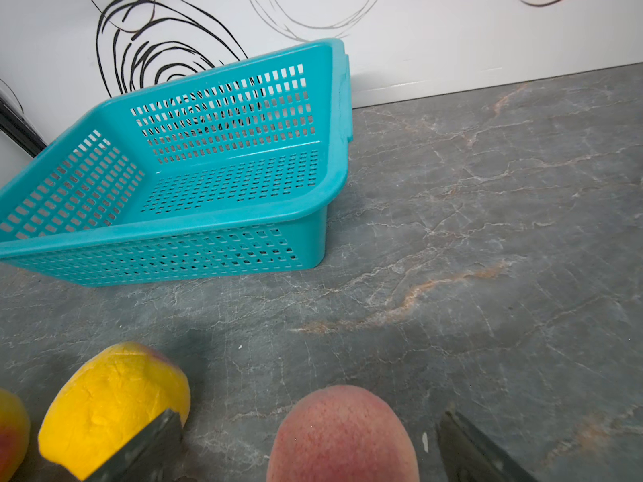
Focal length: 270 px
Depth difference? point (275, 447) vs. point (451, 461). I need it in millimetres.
40
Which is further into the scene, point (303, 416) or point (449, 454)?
point (303, 416)
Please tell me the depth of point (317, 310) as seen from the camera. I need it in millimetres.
226
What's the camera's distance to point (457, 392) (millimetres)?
174
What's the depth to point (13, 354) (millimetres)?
267
